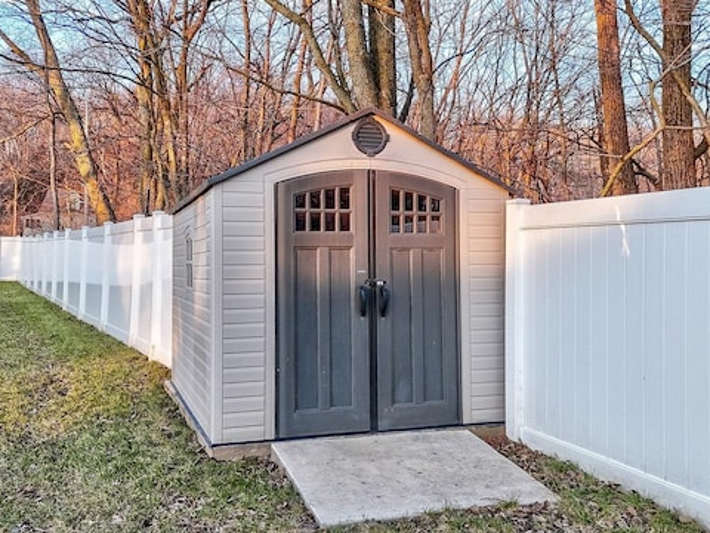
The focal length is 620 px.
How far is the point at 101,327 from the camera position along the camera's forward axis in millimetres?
9259

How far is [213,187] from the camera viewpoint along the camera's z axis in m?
3.76

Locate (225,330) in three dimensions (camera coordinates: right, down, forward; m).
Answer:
(-0.78, 0.39, 3.75)

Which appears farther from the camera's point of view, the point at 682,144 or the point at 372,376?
the point at 682,144

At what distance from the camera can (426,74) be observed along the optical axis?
6.51 metres

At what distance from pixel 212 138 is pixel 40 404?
7119 mm

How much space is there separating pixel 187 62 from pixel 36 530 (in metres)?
9.29

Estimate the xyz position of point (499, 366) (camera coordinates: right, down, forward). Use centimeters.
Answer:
(98, 68, 422)

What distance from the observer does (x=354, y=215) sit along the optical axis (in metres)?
3.97

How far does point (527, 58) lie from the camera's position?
872 cm

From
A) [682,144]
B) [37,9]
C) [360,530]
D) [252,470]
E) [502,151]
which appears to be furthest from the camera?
[37,9]

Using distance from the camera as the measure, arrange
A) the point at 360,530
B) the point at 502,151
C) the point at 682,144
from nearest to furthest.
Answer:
the point at 360,530 → the point at 682,144 → the point at 502,151

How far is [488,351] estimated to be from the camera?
4209mm

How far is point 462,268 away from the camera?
13.7ft

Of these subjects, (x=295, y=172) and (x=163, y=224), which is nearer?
(x=295, y=172)

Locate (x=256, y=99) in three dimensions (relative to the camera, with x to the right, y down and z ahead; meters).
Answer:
(-1.75, -2.97, 11.05)

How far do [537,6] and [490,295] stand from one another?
563cm

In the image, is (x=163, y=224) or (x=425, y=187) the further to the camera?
(x=163, y=224)

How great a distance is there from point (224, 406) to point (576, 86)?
264 inches

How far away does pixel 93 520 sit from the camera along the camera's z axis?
9.50 feet

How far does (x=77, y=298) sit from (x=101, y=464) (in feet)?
26.8

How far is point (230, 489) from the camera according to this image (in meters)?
3.30

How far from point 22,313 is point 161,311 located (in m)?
6.31
